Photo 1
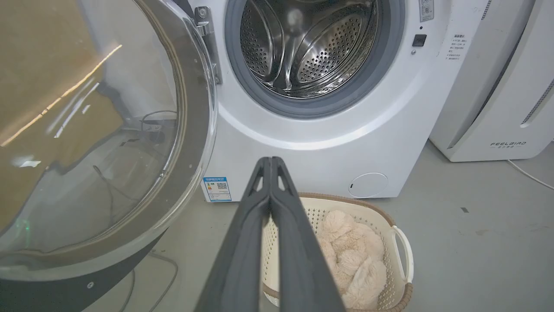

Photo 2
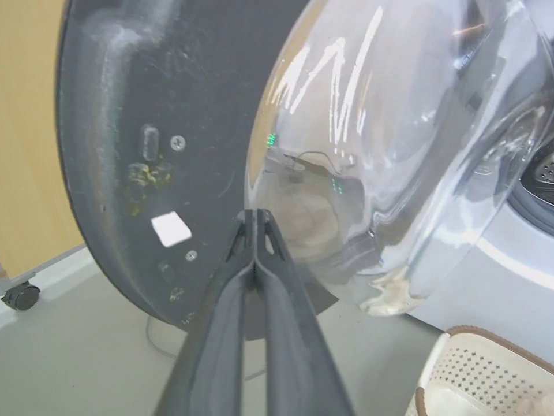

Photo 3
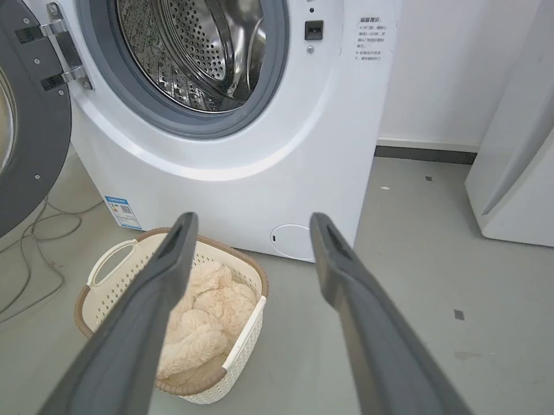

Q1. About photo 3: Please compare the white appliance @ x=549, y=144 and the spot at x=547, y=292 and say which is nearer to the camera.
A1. Comparing the white appliance @ x=549, y=144 and the spot at x=547, y=292, the smaller distance from the camera belongs to the white appliance @ x=549, y=144.

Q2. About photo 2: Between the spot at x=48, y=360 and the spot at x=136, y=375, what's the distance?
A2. distance from the spot at x=48, y=360 to the spot at x=136, y=375 is roughly 8.0 inches

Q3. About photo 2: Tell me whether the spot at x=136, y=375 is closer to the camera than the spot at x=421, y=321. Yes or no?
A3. Yes.

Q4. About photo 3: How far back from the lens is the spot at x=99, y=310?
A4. The camera is separated from the spot at x=99, y=310 by 18.6 inches.

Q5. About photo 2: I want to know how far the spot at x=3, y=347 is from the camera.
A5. The spot at x=3, y=347 has a depth from the camera of 22.3 inches.

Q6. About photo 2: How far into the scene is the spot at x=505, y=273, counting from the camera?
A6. The range from the camera to the spot at x=505, y=273 is 19.5 inches.

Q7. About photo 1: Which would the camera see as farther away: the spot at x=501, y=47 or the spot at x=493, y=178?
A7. Depth comparison of the spot at x=501, y=47 and the spot at x=493, y=178: the farther is the spot at x=493, y=178.

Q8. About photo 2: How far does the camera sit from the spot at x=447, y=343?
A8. The estimated depth of the spot at x=447, y=343 from the camera is 19.5 inches.

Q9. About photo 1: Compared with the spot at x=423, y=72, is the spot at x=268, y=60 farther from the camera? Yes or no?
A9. Yes.

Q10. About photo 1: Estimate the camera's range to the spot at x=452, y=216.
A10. The depth at the spot at x=452, y=216 is 25.0 inches.

